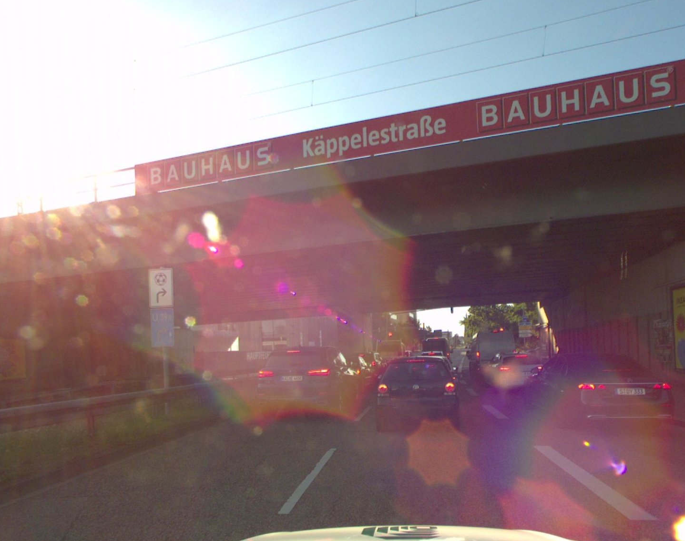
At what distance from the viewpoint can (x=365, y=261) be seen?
18316 millimetres

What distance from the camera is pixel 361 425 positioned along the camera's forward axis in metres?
9.30

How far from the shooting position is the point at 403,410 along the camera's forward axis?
8124 mm

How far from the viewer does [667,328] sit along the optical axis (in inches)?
566

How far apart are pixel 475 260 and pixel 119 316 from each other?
1129 inches

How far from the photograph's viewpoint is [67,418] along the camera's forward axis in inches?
280

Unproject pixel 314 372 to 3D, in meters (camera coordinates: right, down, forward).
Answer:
(-0.60, 2.30, 10.51)

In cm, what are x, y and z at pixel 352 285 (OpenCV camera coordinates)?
(70, 84, 2486)

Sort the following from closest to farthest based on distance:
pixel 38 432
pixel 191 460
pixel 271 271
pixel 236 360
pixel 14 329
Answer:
pixel 191 460 → pixel 38 432 → pixel 271 271 → pixel 14 329 → pixel 236 360

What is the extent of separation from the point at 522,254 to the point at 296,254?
28.6 feet

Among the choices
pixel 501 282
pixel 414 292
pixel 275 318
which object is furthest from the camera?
pixel 275 318

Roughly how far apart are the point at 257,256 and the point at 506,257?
9.51 meters

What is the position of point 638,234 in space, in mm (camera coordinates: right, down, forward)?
(9923, -1207, 14797)

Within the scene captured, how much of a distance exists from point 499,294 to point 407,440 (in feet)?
84.8

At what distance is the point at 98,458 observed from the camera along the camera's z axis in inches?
264

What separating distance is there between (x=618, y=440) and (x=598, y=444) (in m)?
0.56

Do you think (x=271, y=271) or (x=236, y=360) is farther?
(x=236, y=360)

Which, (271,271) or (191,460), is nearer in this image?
(191,460)

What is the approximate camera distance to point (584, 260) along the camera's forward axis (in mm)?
19029

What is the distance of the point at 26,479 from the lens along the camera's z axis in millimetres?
5522

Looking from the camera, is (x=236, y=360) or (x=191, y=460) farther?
(x=236, y=360)

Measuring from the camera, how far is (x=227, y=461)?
258 inches

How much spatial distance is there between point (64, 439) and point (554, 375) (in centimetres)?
891
